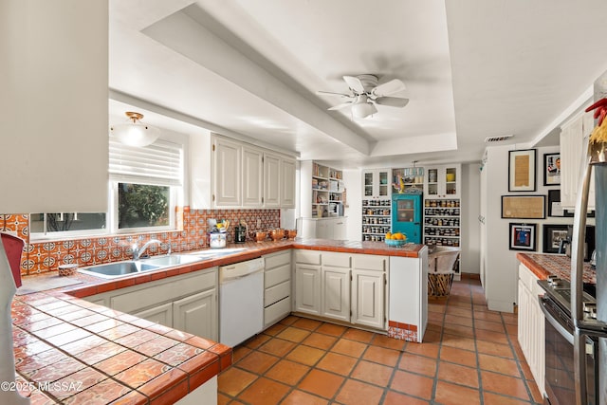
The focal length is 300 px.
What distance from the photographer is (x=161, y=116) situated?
2.55m

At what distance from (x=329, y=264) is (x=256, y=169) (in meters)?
1.43

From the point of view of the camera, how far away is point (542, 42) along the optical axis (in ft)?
4.72

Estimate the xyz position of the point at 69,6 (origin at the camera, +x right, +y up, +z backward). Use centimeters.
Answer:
(-46, 38, -59)

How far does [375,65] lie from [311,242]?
218 cm

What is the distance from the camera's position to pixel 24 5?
0.53 meters

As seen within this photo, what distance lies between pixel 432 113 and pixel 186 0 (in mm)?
2814

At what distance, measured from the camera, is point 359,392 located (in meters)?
2.17

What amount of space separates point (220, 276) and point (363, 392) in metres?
1.46

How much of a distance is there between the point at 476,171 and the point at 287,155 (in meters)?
3.77

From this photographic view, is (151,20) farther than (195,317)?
No

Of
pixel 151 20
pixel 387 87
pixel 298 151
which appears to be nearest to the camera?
pixel 151 20

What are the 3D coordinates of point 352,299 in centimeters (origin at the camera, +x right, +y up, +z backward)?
(53, -105, -330)

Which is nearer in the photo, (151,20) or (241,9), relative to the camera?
(151,20)

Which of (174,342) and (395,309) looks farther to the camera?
(395,309)

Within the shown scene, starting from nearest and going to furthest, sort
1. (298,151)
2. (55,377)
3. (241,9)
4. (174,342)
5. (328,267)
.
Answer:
(55,377), (174,342), (241,9), (328,267), (298,151)

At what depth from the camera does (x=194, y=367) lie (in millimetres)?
877

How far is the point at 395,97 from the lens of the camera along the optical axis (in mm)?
2732

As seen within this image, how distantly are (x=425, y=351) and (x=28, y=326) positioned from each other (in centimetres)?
286

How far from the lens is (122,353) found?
95 cm

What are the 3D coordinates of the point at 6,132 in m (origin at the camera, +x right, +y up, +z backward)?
(-0.49, 0.12, -0.50)

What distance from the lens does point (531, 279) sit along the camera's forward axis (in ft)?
7.53

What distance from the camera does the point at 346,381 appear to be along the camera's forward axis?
2293 millimetres
